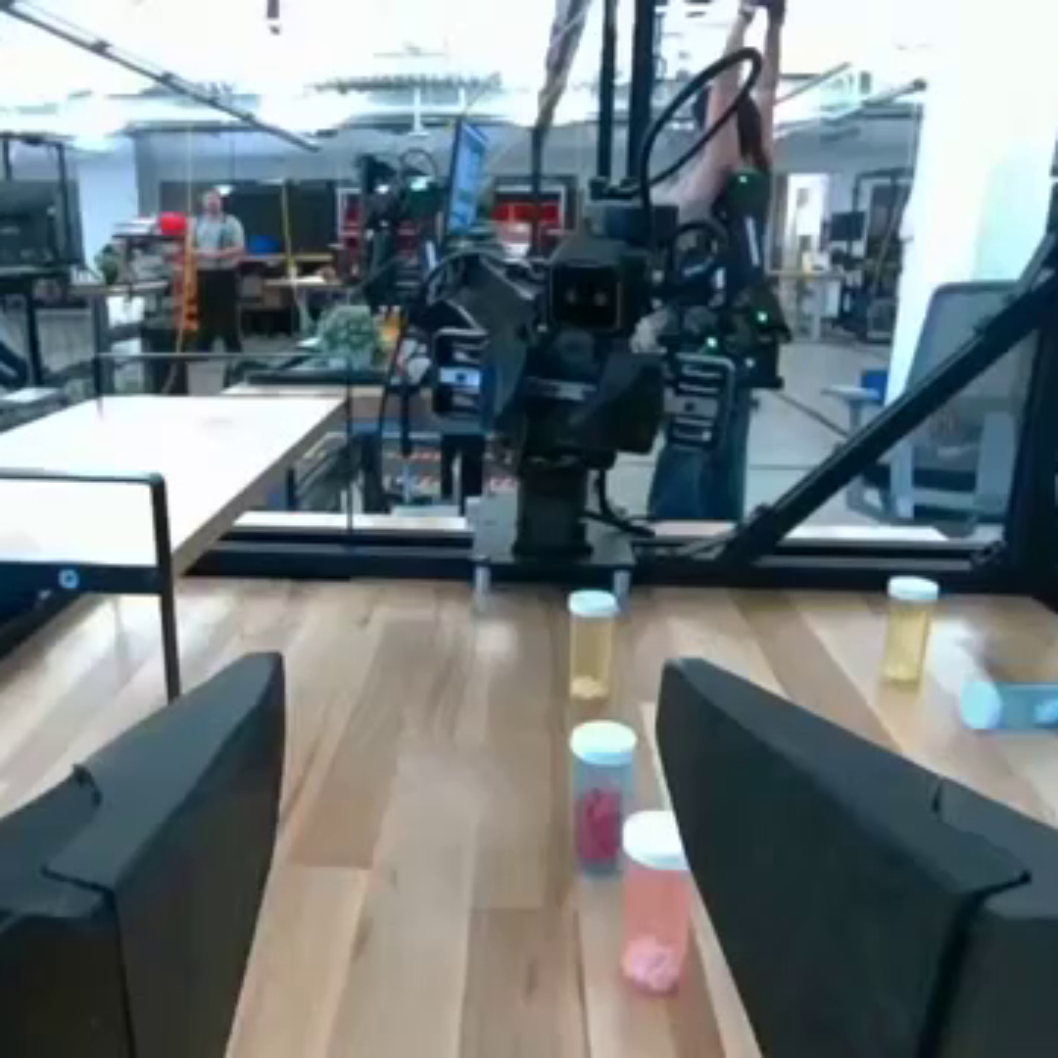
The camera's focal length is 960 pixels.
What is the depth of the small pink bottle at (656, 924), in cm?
33.8
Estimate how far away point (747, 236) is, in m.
0.583
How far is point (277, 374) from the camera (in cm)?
191.8
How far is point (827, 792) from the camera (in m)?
0.074
